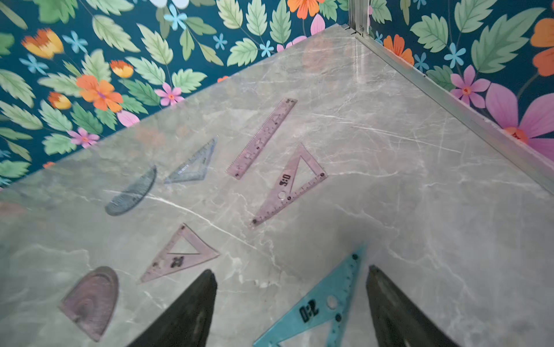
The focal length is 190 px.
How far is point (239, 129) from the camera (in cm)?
34.0
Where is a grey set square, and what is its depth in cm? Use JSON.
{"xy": [187, 176], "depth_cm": 31.6}
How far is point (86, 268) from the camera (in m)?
0.278
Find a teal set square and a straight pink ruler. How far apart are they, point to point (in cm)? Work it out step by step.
Teal set square: at (344, 279), depth ≈ 17.7 cm
Straight pink ruler: at (260, 140), depth ≈ 30.8 cm
Difference across the image ≈ 16.6 cm
Depth difference = 30.8 - 17.7 = 13.1 cm
Total distance = sqrt(difference across the image^2 + depth difference^2) = sqrt(16.6^2 + 13.1^2) = 21.1 cm
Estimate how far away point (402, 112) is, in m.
0.255
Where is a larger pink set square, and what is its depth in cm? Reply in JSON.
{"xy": [283, 188], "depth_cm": 24.8}
